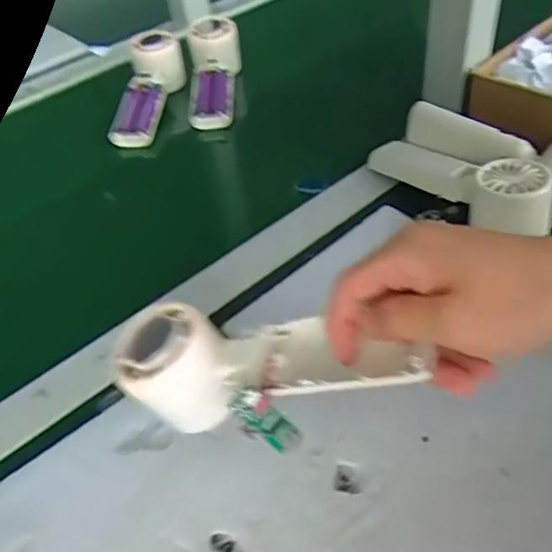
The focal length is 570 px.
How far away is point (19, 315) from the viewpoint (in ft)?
2.18

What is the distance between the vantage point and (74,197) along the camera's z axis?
640mm

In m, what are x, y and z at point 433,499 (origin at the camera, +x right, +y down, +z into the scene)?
(0.085, 0.120, 0.307)

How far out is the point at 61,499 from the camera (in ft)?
1.06

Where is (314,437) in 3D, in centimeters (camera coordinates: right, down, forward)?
(2.3, 9.5, 33.7)

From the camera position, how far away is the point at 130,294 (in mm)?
664

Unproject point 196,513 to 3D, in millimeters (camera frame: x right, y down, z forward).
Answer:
(-44, 130, 314)

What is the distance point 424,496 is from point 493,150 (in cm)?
28.6

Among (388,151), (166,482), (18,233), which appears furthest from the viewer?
(18,233)

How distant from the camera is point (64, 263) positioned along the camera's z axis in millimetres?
659

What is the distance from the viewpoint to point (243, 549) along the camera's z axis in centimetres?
29.8

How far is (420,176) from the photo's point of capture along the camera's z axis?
47.2 centimetres

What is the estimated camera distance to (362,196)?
51.7 cm

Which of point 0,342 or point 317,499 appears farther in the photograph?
point 0,342

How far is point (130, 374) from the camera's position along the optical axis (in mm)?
299

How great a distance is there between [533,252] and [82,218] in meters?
0.52

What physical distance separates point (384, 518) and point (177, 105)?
20.47 inches

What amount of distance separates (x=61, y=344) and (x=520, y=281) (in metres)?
0.56

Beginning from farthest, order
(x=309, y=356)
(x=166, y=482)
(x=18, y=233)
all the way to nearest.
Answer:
(x=18, y=233) → (x=166, y=482) → (x=309, y=356)

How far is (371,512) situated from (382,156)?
31.1 cm

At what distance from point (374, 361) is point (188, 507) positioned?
135 millimetres

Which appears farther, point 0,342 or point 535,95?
point 0,342

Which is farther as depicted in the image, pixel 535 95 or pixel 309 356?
pixel 535 95
